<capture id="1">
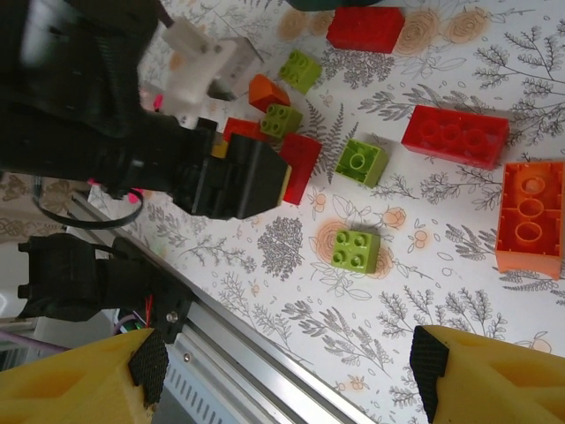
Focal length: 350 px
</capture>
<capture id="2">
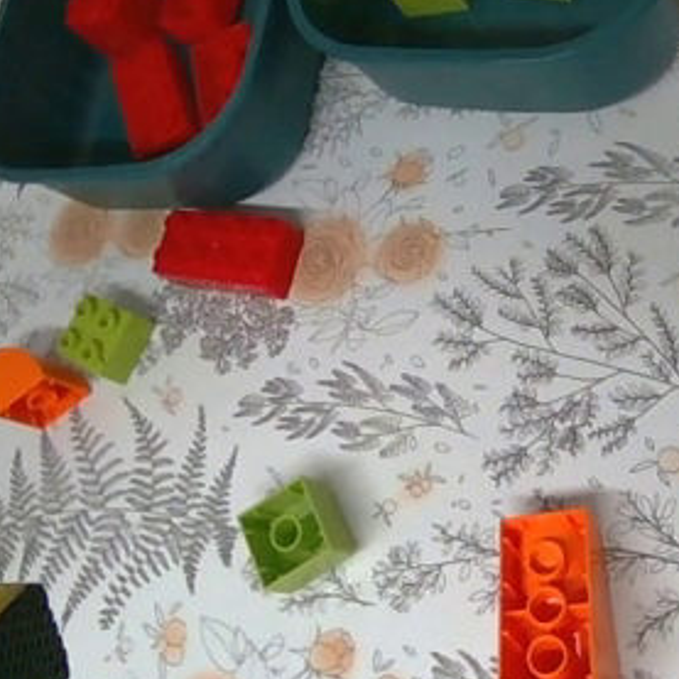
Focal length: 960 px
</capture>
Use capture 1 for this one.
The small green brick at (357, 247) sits 27.2 cm from the camera.
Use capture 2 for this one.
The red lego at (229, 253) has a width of 3.6 cm.
